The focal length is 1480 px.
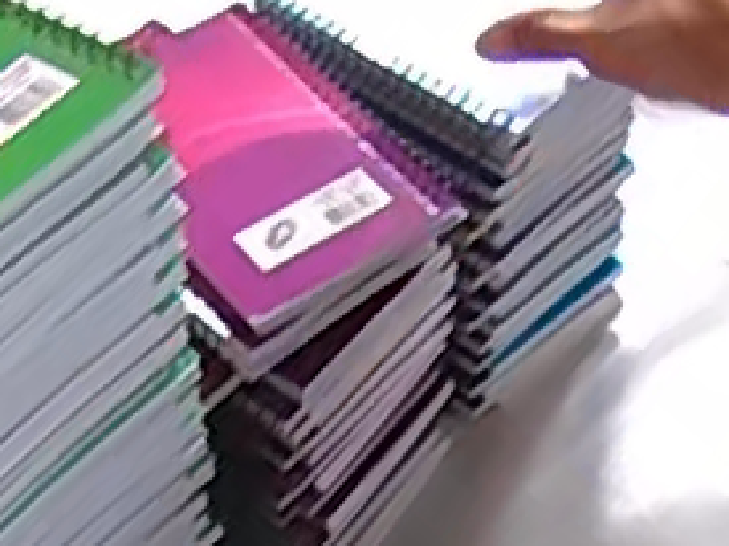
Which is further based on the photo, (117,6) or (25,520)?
(117,6)

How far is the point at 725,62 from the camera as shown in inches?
15.91

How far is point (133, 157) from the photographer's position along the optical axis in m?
0.372

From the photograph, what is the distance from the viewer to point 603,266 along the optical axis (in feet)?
2.159

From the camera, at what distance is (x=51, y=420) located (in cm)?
38.8

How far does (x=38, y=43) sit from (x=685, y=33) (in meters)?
0.173

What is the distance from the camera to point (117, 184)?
0.373 metres

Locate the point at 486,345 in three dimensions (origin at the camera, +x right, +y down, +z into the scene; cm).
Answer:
(5.0, 3.0, 61.0)

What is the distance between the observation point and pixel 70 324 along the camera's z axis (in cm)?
37.7

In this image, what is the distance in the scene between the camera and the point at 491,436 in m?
0.625

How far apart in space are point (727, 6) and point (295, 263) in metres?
0.157

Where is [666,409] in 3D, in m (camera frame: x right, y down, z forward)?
(0.129, 0.058, 0.635)

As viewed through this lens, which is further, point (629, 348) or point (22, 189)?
point (629, 348)

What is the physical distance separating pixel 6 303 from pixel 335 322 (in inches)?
5.96

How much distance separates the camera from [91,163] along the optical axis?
362 millimetres

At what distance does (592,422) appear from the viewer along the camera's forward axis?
63.3 cm

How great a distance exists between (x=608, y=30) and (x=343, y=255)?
0.112 meters

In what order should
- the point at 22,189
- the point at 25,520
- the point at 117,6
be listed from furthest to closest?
the point at 117,6 → the point at 25,520 → the point at 22,189

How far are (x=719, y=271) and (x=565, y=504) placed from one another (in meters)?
0.147

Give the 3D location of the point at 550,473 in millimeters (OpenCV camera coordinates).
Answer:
(76, 82, 609)

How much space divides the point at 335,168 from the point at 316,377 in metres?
0.071

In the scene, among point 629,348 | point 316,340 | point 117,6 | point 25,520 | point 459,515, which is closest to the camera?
point 25,520

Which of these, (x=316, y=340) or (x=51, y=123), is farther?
(x=316, y=340)
